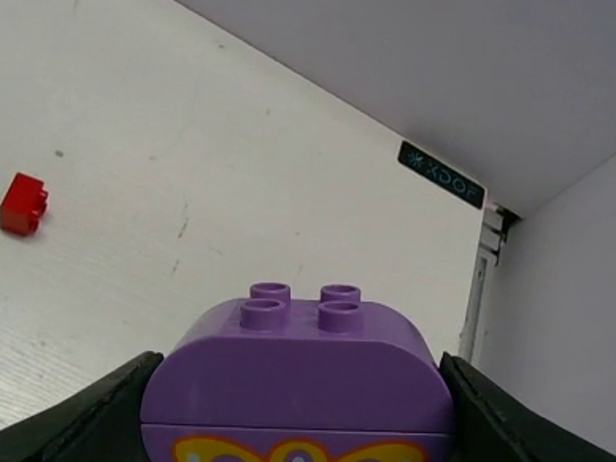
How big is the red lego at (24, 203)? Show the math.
Real size ≈ 4.2 cm
Endpoints: (12, 232), (36, 178)
Apparent size = √((36 - 12)² + (232 - 178)²) = 59 px
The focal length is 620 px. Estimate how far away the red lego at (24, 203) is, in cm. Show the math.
Depth = focal length × real size / apparent size = 620 × 4.2 / 59 = 44.1 cm
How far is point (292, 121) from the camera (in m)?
0.611
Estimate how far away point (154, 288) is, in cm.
48.4
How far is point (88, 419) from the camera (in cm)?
10.1
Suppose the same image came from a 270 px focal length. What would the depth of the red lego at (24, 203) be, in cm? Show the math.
Depth = focal length × real size / apparent size = 270 × 4.2 / 59 = 19.2 cm
